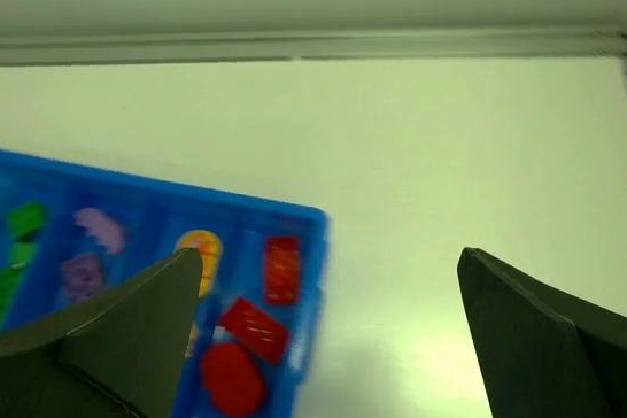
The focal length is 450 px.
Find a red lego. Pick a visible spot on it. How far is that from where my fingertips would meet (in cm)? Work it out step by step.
Where the fingertips would meet: at (328, 256), depth ≈ 14.9 cm
Red lego: at (253, 327), depth ≈ 39.6 cm
Ahead = object depth - fingertip depth = 39.6 - 14.9 = 24.7 cm
Right of the fingertips ≈ -7.1 cm
Down from the fingertips ≈ 9.9 cm
Total distance = √(ahead² + right² + down²) = √(24.7² + (-7.1)² + 9.9²) = 27.5 cm
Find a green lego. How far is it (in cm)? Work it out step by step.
Location: (25, 219)
Opposite edges: (8, 229), (45, 210)
Apparent size = √((45 - 8)² + (229 - 210)²) = 42 px
True size ≈ 3.9 cm
Depth = focal length · true size / apparent size = 450 · 3.9 / 42 = 41.8 cm
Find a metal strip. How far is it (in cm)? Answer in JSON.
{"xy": [474, 41], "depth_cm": 52.8}
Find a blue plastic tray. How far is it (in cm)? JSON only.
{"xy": [156, 210], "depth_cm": 43.1}
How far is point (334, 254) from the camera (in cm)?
44.5
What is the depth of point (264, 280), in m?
0.42
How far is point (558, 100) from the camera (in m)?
0.50
